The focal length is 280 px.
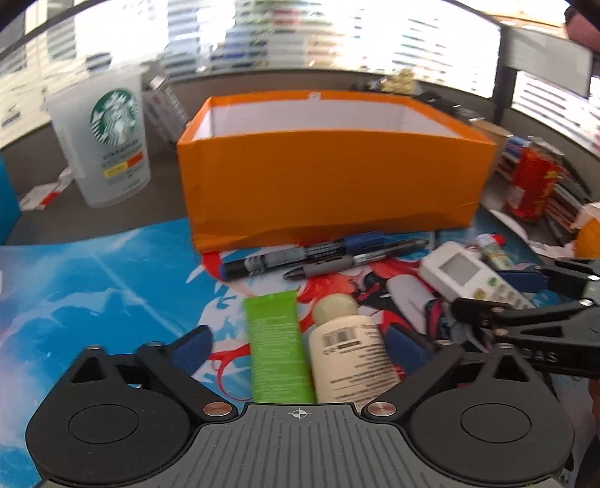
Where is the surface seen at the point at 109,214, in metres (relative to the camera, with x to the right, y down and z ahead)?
(-0.248, -0.058, 0.298)

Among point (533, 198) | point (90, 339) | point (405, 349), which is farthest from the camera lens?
point (533, 198)

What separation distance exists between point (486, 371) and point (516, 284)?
0.173 meters

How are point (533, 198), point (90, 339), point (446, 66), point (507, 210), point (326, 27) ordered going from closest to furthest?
point (90, 339) → point (533, 198) → point (507, 210) → point (326, 27) → point (446, 66)

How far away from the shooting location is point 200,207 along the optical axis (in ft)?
0.684

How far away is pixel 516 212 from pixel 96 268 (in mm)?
515

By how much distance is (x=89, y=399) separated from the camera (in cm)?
5.2

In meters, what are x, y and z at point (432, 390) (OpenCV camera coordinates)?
(0.038, 0.037, 0.067)

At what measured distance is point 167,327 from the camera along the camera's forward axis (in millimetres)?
183

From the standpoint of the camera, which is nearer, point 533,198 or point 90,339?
point 90,339

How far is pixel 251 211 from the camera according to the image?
0.217m

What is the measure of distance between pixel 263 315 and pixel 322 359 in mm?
59

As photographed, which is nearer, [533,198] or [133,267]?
[133,267]

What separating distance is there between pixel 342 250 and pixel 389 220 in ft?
0.186

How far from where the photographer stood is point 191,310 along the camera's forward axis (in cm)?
19.6

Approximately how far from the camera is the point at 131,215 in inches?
11.57

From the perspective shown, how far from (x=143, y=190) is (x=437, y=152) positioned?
1.190 ft

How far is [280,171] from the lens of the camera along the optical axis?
0.654 ft

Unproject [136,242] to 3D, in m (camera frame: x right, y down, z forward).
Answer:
(-0.170, -0.017, 0.253)

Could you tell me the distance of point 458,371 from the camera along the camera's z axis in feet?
0.255

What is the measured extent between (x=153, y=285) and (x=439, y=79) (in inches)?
24.92

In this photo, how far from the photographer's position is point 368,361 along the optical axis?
13.5 centimetres

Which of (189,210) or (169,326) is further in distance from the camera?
(189,210)
